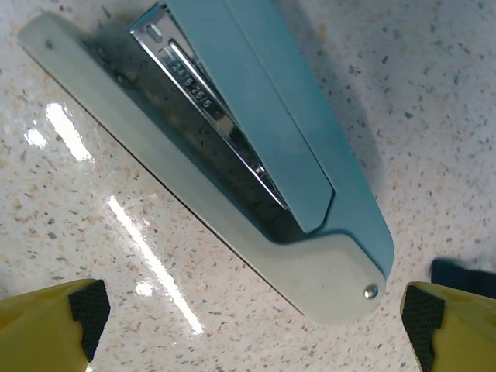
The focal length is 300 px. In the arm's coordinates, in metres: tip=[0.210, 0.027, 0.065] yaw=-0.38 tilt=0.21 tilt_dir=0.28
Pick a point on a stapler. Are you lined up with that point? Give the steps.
Stapler: at (302, 218)
Where the gripper would land: (245, 270)
Error right in the picture ~ 0.022 m
Error up in the picture ~ 0.016 m
Picture right, in the arm's axes = (cos(yaw), sin(yaw)) = (cos(-0.38), sin(-0.38)) = (0.929, -0.371)
Picture up, in the arm's axes = (-sin(yaw), cos(yaw)) = (0.371, 0.929)
Move = error right * picture right + error up * picture up = 0.022 * (0.929, -0.371) + 0.016 * (0.371, 0.929) = (0.026, 0.007) m
New position = tip + move = (0.210, 0.027) + (0.026, 0.007) = (0.236, 0.034) m
Distance to move = sqrt(0.026**2 + 0.007**2) = 0.027 m
Lined up (within 0.02 m)? 0.027 >= 0.02, so no
